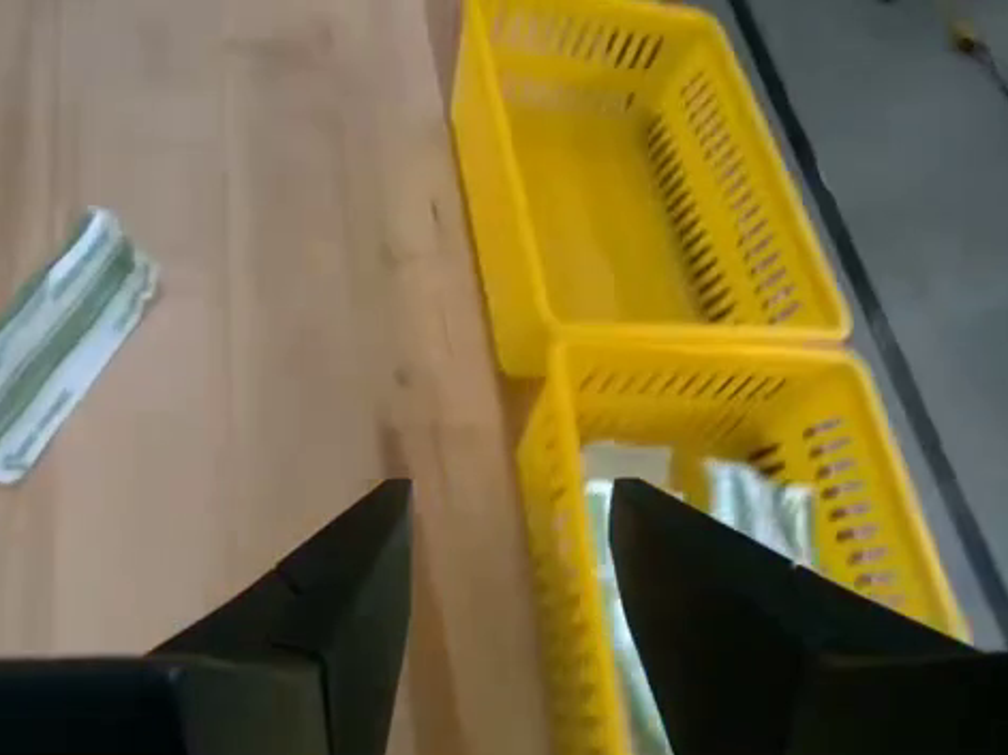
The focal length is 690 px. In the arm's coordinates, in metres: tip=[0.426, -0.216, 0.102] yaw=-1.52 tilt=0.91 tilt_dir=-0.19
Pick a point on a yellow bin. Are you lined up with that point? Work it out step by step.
Yellow bin: pixel (640, 223)
Spot straight below the gripper: (378, 624)
Gap right in the image: about 0.102 m
Gap up in the image: about 0.170 m
Image right, in the arm's axes = (cos(yaw), sin(yaw)) = (cos(-1.52), sin(-1.52)) = (0.051, -0.999)
Image up, in the arm's axes = (-sin(yaw), cos(yaw)) = (0.999, 0.051)
Move = gap right * image right + gap up * image up = 0.102 * (0.051, -0.999) + 0.170 * (0.999, 0.051) = (0.175, -0.093) m
Goal = tip + move = (0.426, -0.216) + (0.175, -0.093) = (0.601, -0.309) m
Distance to move = sqrt(0.175^2 + (-0.093)^2) = 0.198 m
Lined up (within 0.02 m)? 0.198 >= 0.02, so no
